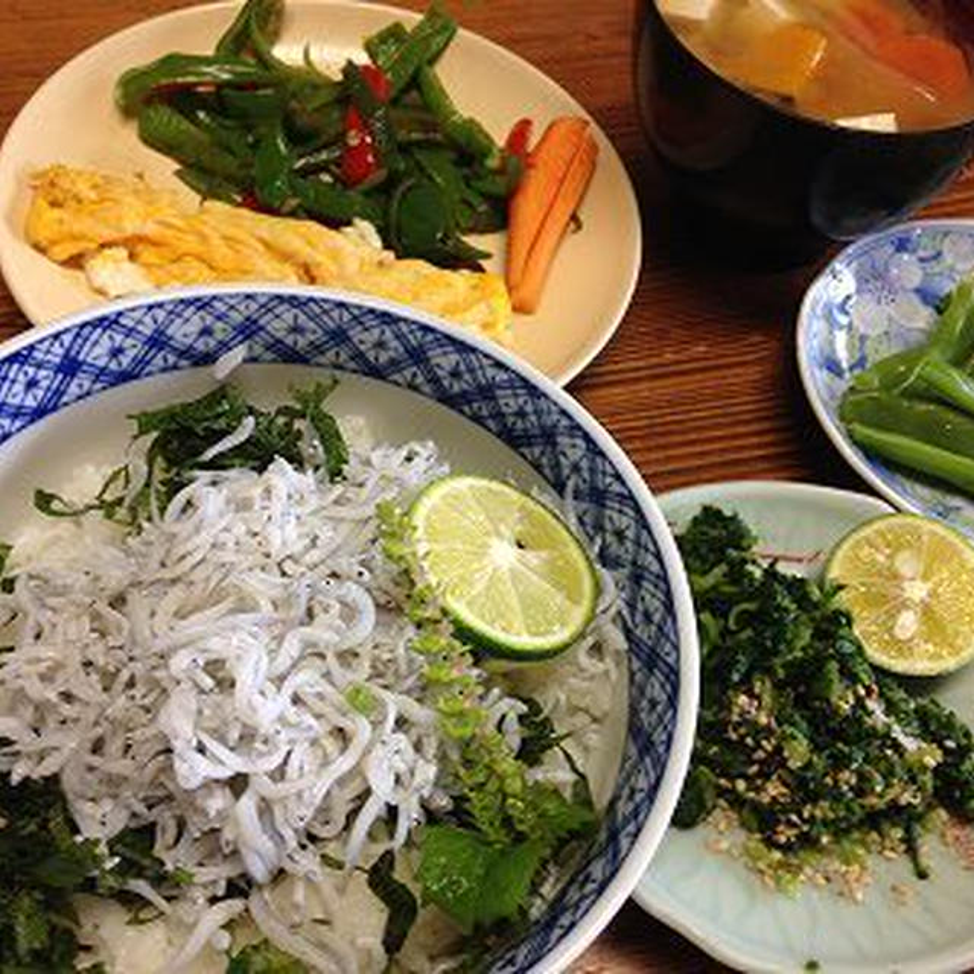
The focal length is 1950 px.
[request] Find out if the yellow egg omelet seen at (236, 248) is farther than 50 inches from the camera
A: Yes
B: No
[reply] B: No
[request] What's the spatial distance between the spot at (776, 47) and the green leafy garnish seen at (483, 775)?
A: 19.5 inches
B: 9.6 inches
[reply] B: 9.6 inches
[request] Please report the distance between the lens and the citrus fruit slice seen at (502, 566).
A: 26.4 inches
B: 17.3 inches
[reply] B: 17.3 inches
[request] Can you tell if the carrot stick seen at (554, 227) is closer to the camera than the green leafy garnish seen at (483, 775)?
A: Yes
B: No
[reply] B: No
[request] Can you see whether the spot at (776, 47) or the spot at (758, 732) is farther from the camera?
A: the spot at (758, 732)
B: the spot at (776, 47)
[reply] B: the spot at (776, 47)
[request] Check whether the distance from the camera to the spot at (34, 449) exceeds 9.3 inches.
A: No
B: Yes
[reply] B: Yes
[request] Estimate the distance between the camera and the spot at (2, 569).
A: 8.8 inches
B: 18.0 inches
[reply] B: 18.0 inches
